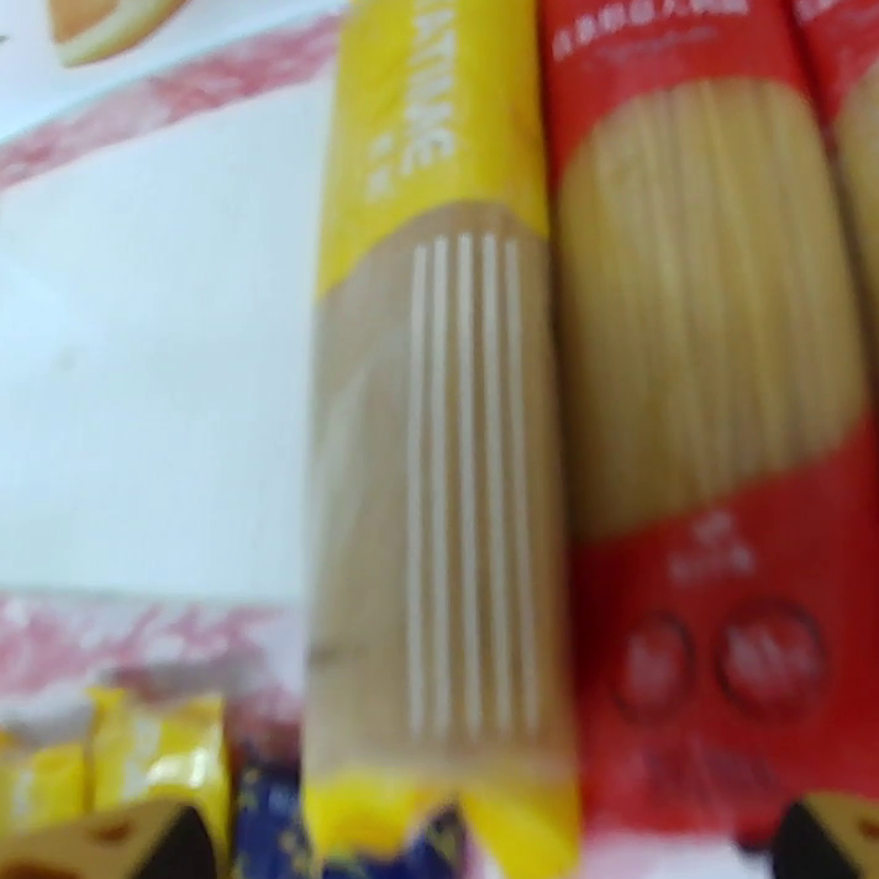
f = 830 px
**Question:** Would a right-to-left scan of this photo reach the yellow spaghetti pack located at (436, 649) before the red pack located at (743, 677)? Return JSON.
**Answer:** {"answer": "no"}

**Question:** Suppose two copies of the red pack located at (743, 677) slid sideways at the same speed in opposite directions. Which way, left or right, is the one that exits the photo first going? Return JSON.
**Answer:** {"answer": "right"}

